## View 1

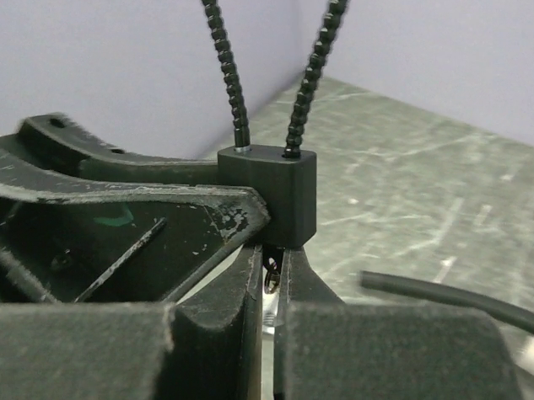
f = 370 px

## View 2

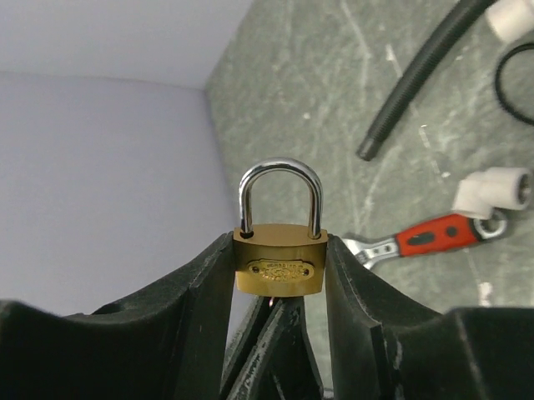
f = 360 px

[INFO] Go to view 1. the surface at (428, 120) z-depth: 0.692 m
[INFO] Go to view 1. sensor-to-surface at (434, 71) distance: 0.653 m
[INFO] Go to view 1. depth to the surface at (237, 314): 0.070 m
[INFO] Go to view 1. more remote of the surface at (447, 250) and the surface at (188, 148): the surface at (188, 148)
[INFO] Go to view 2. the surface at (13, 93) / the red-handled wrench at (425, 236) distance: 0.784 m
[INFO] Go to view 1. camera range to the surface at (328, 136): 0.728 m
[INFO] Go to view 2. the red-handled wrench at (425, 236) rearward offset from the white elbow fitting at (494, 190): 0.088 m
